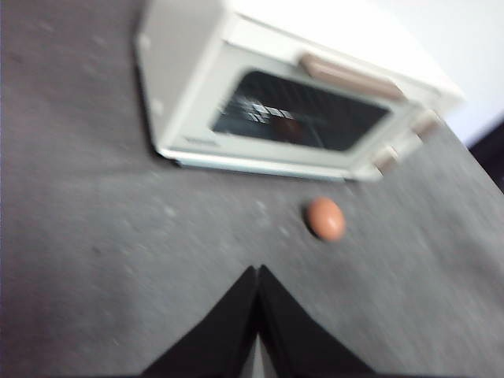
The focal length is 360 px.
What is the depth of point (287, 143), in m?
0.445
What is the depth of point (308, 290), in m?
0.411
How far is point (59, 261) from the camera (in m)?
0.296
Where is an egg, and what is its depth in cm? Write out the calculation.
Location: (326, 219)
Endpoints: (314, 199), (335, 240)
Size in pixels = sqrt((335 - 314)^2 + (240 - 199)^2) = 46 px
Actual size: about 6.3 cm
Distance = focal length * actual size / size in pixels = 360 * 6.3 / 46 = 49.3 cm
